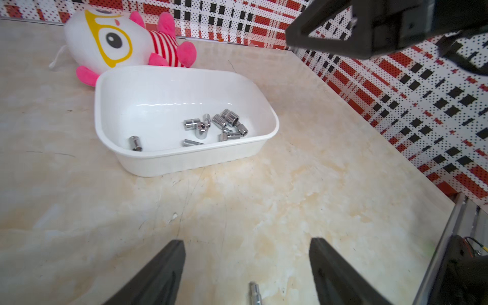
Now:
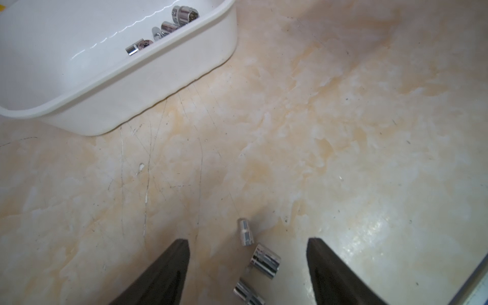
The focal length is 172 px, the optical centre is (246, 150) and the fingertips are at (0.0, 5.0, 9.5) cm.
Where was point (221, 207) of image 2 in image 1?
[237, 269]
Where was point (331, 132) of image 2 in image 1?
[313, 229]
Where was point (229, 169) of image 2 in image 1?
[245, 238]
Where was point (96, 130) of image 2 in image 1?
[146, 174]
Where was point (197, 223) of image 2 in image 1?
[215, 280]
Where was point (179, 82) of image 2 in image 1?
[219, 161]
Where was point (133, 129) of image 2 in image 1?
[173, 181]
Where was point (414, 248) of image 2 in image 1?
out of view
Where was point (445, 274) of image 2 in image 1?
out of view
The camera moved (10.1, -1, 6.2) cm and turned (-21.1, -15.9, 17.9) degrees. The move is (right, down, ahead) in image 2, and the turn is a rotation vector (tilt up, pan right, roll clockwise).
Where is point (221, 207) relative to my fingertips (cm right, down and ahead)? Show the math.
Same point in image 1: (237, 269)
Lens distortion: small
With the camera's turn undone = (237, 269) rotated by (21.1, 15.9, -17.9) degrees = (307, 186)
Shift in x = 307 − 221 = 86 px
Pixels from centre = 307 − 246 = 61 px
Depth = (focal length × move right − pixels from centre × move ahead) / shift = (172 × 10.1 − 61 × 6.2) / 86 = (1737.2 − 378.2) / 86 = 1359 / 86 = 15.8 cm
Right of the camera ≈ -2.3 cm
Down from the camera ≈ 4.9 cm
Offset = (right, down, depth) − fingertips = (-2.3, 4.9, 15.8) − (0.0, 5.0, 9.5) = (-2.3, -0.1, 6.3) cm
Between the fingers? no
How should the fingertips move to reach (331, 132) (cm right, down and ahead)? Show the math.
Same point in image 1: (313, 229)
Lens distortion: small
With the camera's turn undone = (313, 229) rotated by (21.1, 15.9, -17.9) degrees = (382, 135)
Shift in x = 382 − 331 = 51 px
Pixels from centre = 382 − 246 = 136 px
Depth = (focal length × move right − pixels from centre × move ahead) / shift = (172 × 10.1 − 136 × 6.2) / 51 = (1737.2 − 843.2) / 51 = 894 / 51 = 17.5 cm
Right of the camera = (x − centre x) × depth / focal length = (331 − 246) × 17.5 / 172 = 8.6 cm
Down from the camera = (y − centre y) × depth / focal length = (132 − 150) × 17.5 / 172 = -1.8 cm
Offset = (right, down, depth) − fingertips = (8.6, -1.8, 17.5) − (0.0, 5.0, 9.5) = (8.6, -6.8, 8.0) cm
Between the fingers? no
